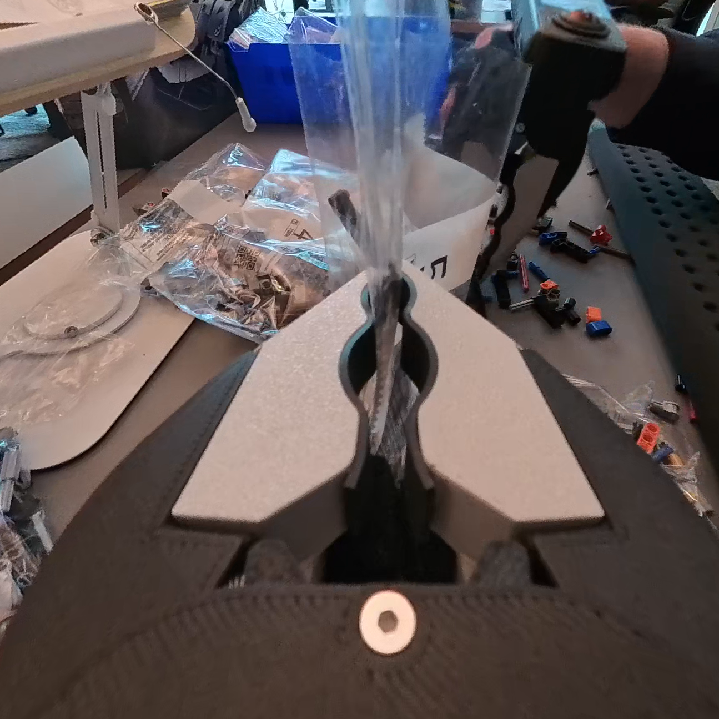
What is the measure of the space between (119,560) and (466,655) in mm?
45

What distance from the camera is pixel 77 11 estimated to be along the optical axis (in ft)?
0.77

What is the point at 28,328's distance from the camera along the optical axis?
316mm

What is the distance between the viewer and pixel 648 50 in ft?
0.90

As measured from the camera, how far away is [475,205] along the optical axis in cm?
15.9

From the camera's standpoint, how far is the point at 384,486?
223 millimetres

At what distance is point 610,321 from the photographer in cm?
30.6

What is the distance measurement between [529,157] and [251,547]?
288mm

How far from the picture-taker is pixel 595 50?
169 mm

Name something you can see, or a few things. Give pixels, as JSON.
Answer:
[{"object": "grey table", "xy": [224, 340]}, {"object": "empty clear bag", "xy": [377, 38]}]

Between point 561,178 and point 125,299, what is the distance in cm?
32.0

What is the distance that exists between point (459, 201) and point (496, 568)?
0.12m

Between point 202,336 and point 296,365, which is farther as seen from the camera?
point 202,336

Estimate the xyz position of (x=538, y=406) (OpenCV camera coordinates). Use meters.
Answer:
(0.033, 0.008, 0.081)

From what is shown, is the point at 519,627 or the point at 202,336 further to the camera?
the point at 202,336

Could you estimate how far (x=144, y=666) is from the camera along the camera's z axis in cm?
5.1

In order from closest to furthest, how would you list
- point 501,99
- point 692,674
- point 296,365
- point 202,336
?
1. point 692,674
2. point 296,365
3. point 501,99
4. point 202,336

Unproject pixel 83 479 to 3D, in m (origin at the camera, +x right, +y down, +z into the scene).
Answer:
(-0.142, 0.059, 0.252)
